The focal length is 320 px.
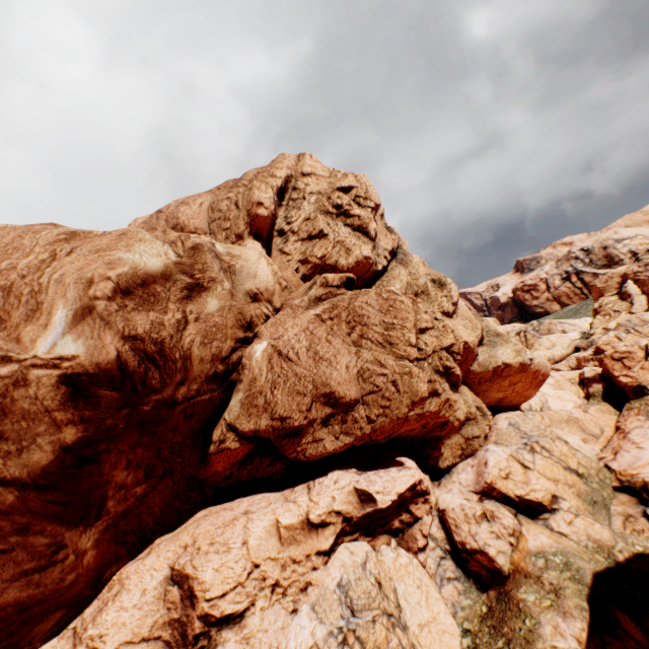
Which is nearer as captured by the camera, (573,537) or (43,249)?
(43,249)

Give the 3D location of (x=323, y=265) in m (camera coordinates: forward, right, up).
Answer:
(22.47, -0.04, 4.11)

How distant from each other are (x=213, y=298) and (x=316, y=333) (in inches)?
213

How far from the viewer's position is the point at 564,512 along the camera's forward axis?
1738 cm

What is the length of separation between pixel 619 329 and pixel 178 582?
134 ft

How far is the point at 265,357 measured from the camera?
52.8 feet

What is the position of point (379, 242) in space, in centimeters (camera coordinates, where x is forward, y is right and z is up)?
(2422, 412, 609)

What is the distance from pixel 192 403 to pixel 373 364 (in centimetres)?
872

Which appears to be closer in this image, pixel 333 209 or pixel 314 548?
pixel 314 548

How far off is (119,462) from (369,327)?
12548 mm

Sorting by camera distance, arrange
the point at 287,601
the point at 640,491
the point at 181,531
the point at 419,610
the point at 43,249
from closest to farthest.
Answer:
1. the point at 43,249
2. the point at 287,601
3. the point at 181,531
4. the point at 419,610
5. the point at 640,491

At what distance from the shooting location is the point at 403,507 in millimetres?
18250

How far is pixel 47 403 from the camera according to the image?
9586 millimetres

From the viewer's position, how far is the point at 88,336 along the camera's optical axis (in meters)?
10.4

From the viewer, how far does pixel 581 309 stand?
77188mm

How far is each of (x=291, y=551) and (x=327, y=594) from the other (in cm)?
220

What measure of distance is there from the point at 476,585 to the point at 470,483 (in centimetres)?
516

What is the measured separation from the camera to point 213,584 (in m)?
11.9

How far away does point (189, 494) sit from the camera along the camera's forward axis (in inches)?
664

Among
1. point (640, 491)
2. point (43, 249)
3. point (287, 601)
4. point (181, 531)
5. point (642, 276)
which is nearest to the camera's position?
point (43, 249)

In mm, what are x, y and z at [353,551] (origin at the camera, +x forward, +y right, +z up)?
(15422, 1374, -10771)

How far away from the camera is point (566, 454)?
65.3ft
